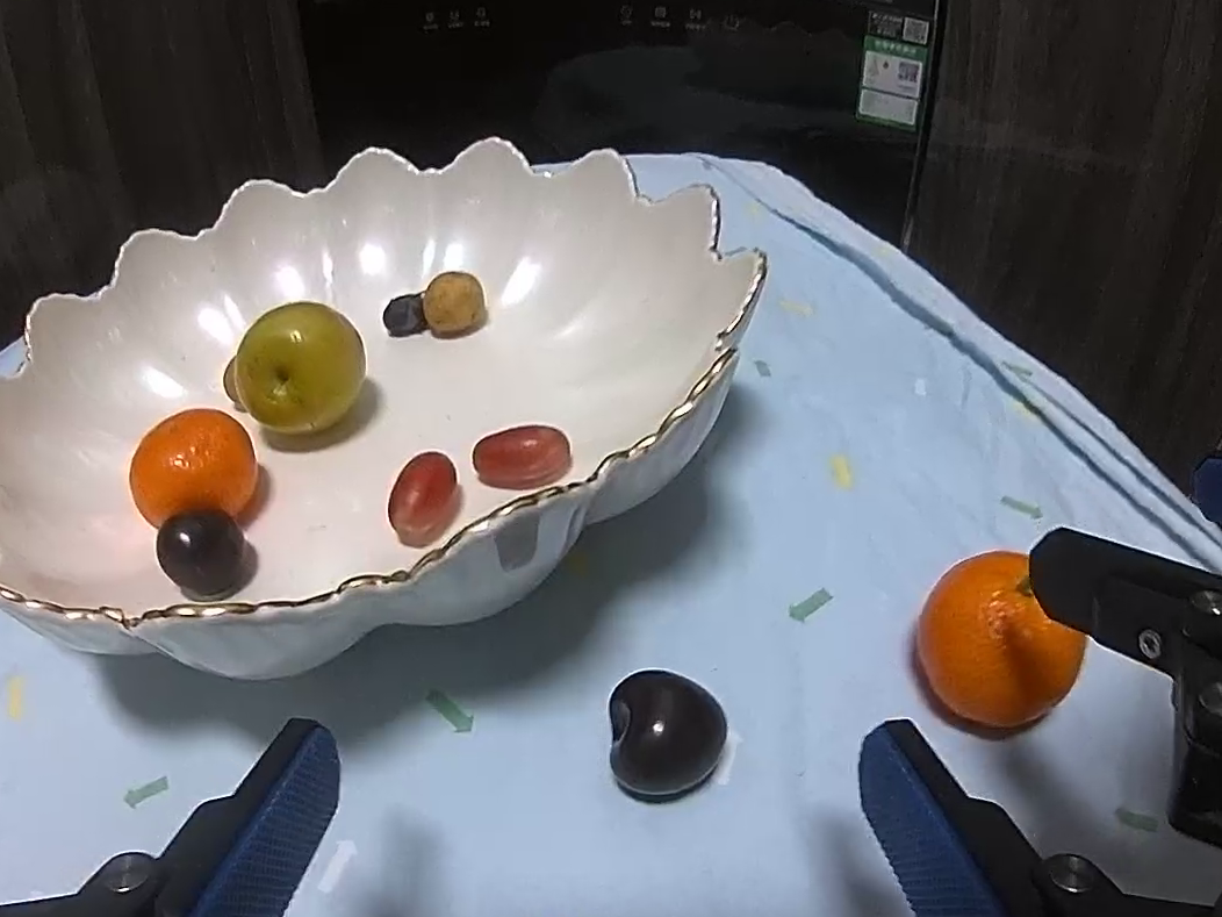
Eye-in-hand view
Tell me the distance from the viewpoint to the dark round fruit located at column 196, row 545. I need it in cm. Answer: 18.2 cm
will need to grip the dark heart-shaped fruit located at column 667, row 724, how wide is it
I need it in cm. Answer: 2.5 cm
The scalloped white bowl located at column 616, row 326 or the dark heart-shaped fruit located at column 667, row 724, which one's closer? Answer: the dark heart-shaped fruit
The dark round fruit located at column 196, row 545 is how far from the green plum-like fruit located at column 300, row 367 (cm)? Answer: 7.2 cm
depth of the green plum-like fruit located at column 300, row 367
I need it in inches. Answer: 8.6 in
